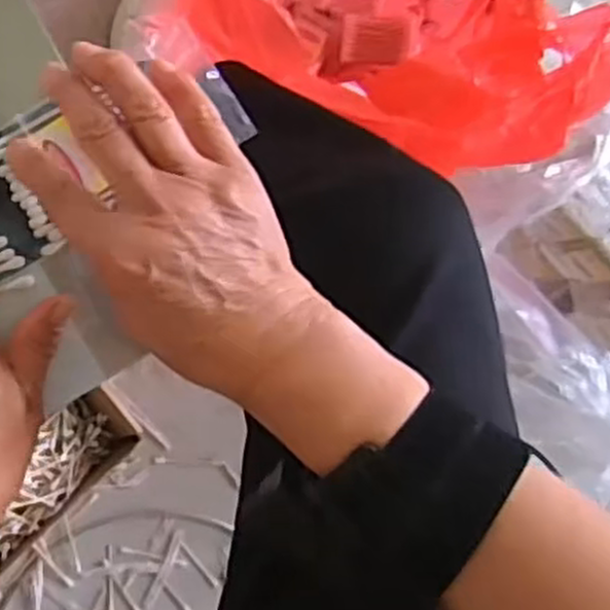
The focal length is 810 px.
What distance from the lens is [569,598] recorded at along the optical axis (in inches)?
11.37

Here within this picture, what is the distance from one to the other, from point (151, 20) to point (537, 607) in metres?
0.623

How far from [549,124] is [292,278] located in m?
0.371

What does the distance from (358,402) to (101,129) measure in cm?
14.8

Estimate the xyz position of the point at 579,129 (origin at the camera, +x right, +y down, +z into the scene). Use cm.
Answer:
(20.7, -13.8, 66.9)

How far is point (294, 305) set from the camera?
0.331 metres

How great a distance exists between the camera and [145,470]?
83.1 centimetres

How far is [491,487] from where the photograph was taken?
0.316m

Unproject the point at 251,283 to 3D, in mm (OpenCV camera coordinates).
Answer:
(-23, -9, 326)

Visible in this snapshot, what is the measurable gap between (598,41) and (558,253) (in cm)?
26.4

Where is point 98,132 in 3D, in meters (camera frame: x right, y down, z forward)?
(-0.084, -0.070, 0.316)

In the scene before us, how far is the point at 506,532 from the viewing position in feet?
0.990

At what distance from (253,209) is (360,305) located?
101 millimetres

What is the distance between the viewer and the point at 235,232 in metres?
0.325

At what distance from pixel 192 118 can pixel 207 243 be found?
5.6 cm

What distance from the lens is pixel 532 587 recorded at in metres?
0.294

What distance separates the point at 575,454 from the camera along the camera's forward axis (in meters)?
0.874

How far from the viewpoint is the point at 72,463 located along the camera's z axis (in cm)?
75.8
